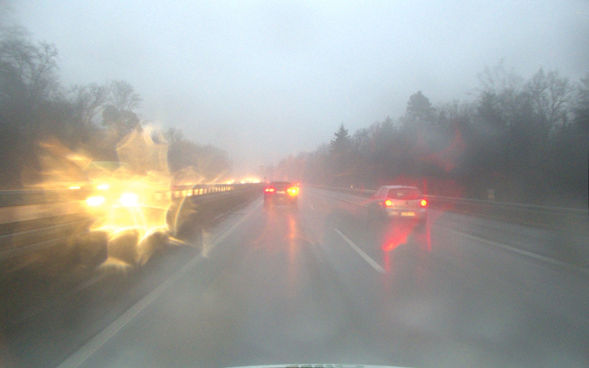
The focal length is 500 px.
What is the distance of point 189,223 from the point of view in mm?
13659

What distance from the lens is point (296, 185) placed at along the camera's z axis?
25929 millimetres

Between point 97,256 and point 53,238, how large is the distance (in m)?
0.72

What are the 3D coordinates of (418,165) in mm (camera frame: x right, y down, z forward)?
(3930, -487, 16315)

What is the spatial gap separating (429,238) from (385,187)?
6.83 feet

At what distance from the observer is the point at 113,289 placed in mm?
7275

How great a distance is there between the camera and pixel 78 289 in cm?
616

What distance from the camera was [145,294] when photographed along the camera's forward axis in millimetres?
6818

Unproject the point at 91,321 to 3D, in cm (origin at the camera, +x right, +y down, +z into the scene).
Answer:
(-235, 152, 561)

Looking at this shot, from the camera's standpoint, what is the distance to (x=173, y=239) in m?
11.7

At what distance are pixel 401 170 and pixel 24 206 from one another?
1180 cm

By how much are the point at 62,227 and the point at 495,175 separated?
20.7 meters

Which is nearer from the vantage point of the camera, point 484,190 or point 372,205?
point 372,205

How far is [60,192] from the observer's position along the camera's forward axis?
870cm

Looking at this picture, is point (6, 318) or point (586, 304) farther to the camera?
point (586, 304)

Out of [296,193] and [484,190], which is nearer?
[484,190]

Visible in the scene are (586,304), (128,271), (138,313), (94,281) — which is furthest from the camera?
(128,271)

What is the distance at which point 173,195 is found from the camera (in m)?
17.8

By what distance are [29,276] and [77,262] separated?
1515mm

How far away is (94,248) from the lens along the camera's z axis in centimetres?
838

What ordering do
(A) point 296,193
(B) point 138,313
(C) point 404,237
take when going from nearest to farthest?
(B) point 138,313, (C) point 404,237, (A) point 296,193

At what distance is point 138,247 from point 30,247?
81.6 inches

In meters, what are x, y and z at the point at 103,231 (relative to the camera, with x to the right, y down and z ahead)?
(-3.69, 0.92, 9.36)
